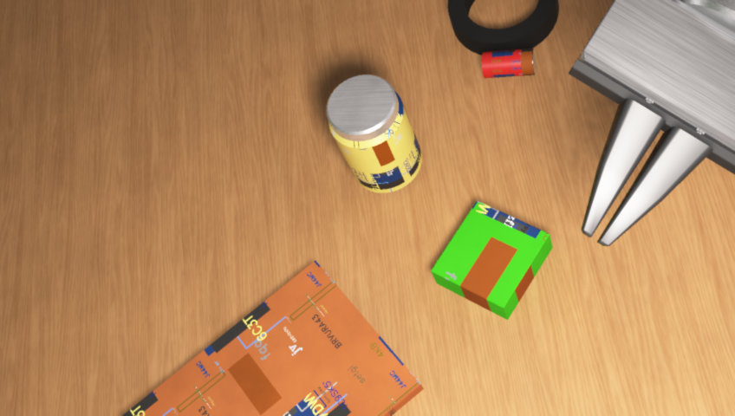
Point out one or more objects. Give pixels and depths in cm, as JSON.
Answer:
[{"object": "box", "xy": [492, 259], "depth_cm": 90.5}, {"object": "jar", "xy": [374, 133], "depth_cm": 91.0}]

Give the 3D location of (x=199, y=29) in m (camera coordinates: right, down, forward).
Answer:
(-0.189, -0.201, 1.163)

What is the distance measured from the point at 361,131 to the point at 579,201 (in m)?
0.21

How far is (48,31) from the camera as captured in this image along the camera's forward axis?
122.2 centimetres

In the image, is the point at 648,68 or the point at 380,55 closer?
the point at 648,68

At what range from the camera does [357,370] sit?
0.90 meters

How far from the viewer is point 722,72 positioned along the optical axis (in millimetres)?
595

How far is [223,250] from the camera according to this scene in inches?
39.93

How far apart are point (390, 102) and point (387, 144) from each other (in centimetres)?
3.8

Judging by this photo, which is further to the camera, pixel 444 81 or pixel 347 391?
pixel 444 81

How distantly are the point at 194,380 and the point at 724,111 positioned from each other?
0.55 m

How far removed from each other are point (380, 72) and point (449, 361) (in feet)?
1.08

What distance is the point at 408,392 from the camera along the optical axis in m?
0.88

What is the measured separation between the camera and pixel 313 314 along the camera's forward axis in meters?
0.94

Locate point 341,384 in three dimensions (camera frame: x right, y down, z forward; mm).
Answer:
(-23, 154, 902)

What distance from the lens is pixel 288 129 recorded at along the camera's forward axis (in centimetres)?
106.5

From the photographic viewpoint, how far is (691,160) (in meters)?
0.60

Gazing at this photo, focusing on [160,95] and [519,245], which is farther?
[160,95]
